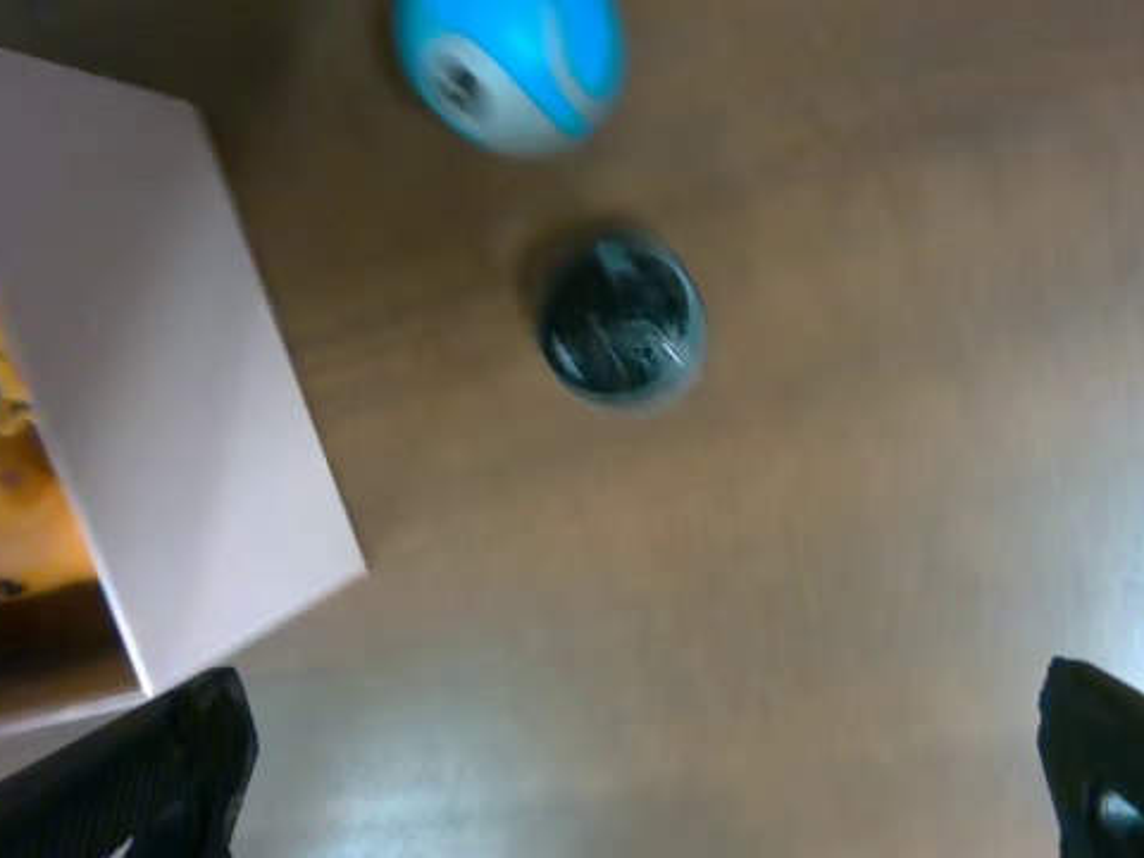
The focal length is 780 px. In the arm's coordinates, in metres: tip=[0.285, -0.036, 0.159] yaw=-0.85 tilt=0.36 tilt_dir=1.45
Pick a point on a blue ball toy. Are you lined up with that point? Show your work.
Blue ball toy: pixel (513, 60)
Spot straight below the gripper: (752, 450)
Error right in the image ≈ -0.060 m
Error up in the image ≈ 0.112 m
Image right, in the arm's axes = (cos(yaw), sin(yaw)) = (cos(-0.85), sin(-0.85)) = (0.660, -0.751)
Image up, in the arm's axes = (-sin(yaw), cos(yaw)) = (0.751, 0.660)
Move = error right · image right + error up · image up = -0.060 · (0.660, -0.751) + 0.112 · (0.751, 0.660) = (0.045, 0.119) m
New position = tip + move = (0.285, -0.036) + (0.045, 0.119) = (0.330, 0.083) m
Distance to move = √(0.045² + 0.119²) = 0.127 m
Lined up (within 0.02 m)? 0.127 ≥ 0.02, so no
